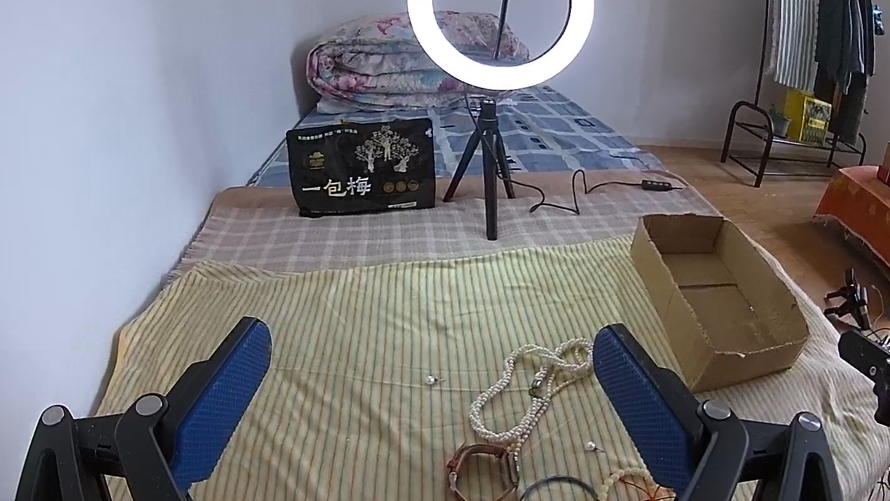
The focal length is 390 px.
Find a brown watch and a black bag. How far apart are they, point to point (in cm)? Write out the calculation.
Brown watch: pixel (484, 473), depth ≈ 26.2 cm
Black bag: pixel (361, 174), depth ≈ 61.0 cm
Gap in the image plane ≈ 30.8 cm
Depth gap = 61.0 - 26.2 = 34.8 cm
Total distance = √(gap in the image plane² + depth gap²) = √(30.8² + 34.8²) = 46.5 cm
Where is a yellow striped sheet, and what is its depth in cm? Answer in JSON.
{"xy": [363, 320], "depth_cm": 41.8}
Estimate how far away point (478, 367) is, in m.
0.36
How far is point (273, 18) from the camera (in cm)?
94.2
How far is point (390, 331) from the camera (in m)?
0.41
